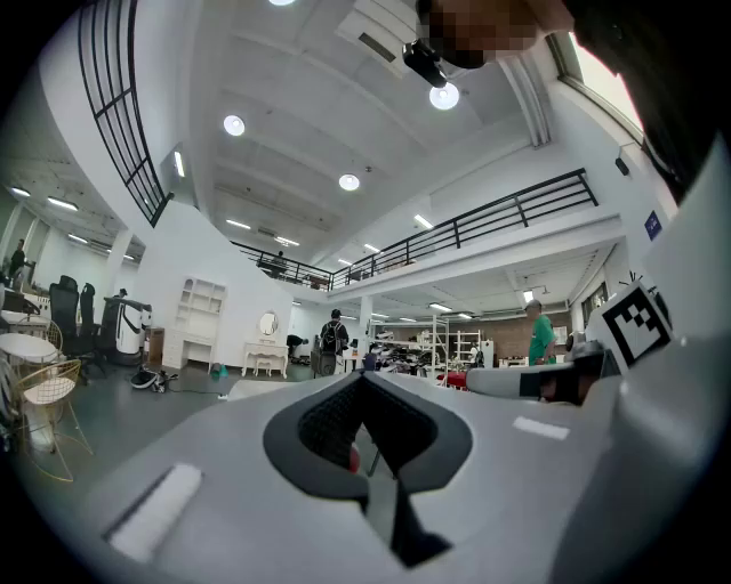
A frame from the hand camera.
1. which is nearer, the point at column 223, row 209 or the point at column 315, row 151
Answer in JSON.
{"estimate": "point at column 315, row 151"}
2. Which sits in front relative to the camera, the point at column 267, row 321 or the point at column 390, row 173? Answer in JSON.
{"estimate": "point at column 267, row 321"}
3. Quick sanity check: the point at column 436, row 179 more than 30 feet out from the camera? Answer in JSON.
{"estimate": false}
